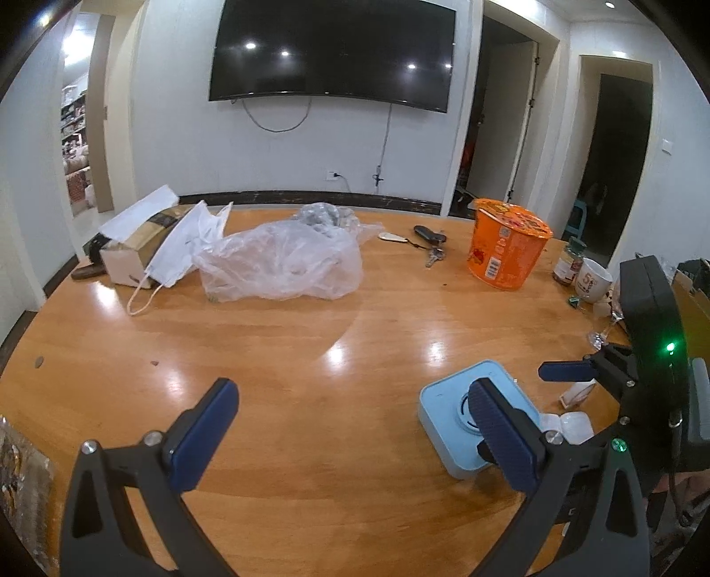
Determine the distance from point (342, 471) to point (510, 326). [inches] A rough figure will do. -> 11
Need the farther of point (444, 131) and point (241, 441) from the camera. -> point (444, 131)
If I'm looking through this camera, how far away is point (222, 144) in inches? A rough figure will do. -> 59
Find the distance between point (351, 269) and the camera. [inches] A rough figure will do. -> 12
